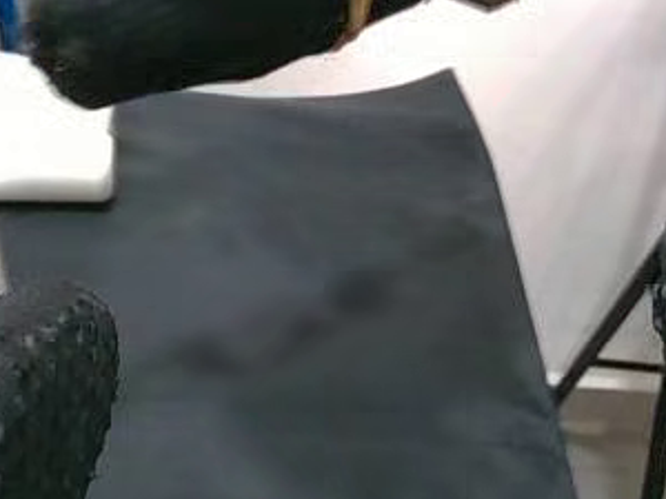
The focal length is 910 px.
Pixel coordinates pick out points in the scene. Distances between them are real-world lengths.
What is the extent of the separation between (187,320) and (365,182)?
0.395 feet

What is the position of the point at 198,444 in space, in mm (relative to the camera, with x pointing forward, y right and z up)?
(295, -44, -63)

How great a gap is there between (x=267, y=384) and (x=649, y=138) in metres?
0.78

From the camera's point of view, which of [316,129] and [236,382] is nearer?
[236,382]

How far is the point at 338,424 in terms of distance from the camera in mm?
308

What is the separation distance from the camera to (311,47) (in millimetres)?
152

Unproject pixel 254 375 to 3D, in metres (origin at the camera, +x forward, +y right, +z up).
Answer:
(0.321, -0.029, -0.044)

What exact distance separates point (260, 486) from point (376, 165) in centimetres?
19.1

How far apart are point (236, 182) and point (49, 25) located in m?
0.28

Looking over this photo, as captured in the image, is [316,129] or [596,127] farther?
[596,127]

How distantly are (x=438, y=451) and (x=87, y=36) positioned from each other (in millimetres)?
212

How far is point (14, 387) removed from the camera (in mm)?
76

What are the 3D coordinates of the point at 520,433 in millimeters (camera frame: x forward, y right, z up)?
(314, 64, -63)

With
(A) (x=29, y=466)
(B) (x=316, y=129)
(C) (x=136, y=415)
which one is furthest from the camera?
(B) (x=316, y=129)

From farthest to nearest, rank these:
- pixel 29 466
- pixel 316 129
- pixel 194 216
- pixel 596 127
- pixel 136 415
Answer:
pixel 596 127
pixel 316 129
pixel 194 216
pixel 136 415
pixel 29 466

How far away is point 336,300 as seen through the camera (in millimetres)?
356

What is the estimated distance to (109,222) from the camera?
0.38m

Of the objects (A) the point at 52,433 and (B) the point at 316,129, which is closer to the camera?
(A) the point at 52,433

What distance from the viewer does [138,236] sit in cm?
37.5

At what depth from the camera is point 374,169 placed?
428 mm

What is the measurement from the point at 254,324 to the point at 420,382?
65mm

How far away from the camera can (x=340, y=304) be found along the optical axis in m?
0.35

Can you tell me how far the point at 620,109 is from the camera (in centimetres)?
96.0
